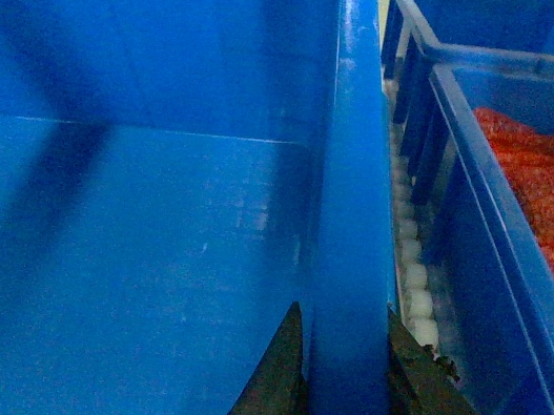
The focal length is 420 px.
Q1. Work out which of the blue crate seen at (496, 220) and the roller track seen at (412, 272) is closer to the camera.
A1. The blue crate

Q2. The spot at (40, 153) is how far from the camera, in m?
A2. Roughly 0.332m

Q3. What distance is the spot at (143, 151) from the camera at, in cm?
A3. Roughly 33.1cm

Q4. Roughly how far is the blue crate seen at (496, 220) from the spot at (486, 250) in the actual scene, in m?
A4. Roughly 0.035m

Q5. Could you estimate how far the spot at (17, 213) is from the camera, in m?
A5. Roughly 0.302m

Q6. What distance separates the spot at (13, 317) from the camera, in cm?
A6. Roughly 25.5cm

